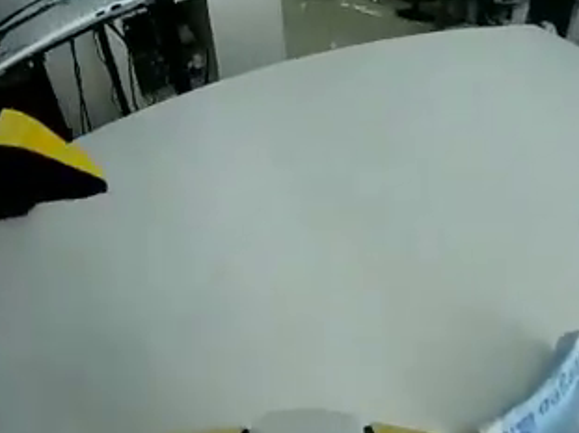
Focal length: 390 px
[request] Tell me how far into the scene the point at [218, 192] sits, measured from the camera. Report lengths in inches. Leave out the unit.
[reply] 14
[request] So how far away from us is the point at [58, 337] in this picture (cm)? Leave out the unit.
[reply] 26
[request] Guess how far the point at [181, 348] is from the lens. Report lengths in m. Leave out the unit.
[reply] 0.25
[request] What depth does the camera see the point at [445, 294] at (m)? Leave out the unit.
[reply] 0.27
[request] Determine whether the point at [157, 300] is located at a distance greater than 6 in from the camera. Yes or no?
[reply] Yes.
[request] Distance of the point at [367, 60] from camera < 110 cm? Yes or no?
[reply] Yes.
